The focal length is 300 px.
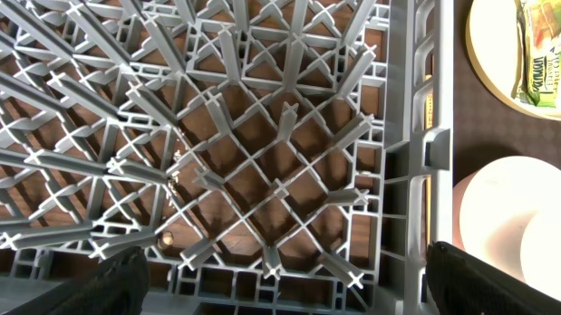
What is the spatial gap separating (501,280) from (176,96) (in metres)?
0.271

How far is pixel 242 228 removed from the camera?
0.271 metres

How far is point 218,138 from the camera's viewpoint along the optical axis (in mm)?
275

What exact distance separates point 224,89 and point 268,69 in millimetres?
48

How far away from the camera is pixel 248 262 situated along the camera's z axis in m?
0.267

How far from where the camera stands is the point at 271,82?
284mm

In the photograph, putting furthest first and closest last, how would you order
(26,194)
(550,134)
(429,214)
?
(550,134), (26,194), (429,214)

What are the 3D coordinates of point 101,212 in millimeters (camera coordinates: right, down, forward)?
(-161, 49, 264)

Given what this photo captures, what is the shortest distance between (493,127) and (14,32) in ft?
1.603

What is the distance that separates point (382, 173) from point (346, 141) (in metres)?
0.054

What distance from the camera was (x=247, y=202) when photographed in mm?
275

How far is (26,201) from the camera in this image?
0.872ft

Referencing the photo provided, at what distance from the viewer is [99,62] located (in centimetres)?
28.0

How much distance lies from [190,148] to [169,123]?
0.029 metres

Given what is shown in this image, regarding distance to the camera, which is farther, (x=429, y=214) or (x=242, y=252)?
(x=242, y=252)

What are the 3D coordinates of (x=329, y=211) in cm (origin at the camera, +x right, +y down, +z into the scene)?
(4.6, 5.1, 27.8)

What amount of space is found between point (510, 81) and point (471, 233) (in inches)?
7.13

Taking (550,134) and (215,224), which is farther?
(550,134)

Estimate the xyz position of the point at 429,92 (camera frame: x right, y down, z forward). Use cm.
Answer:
(11.8, -5.2, 23.2)

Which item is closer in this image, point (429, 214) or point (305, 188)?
point (429, 214)

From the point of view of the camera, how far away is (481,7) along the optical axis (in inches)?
12.44

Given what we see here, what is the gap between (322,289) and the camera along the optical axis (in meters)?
0.265

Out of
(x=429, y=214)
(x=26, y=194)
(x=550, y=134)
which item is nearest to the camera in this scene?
(x=429, y=214)
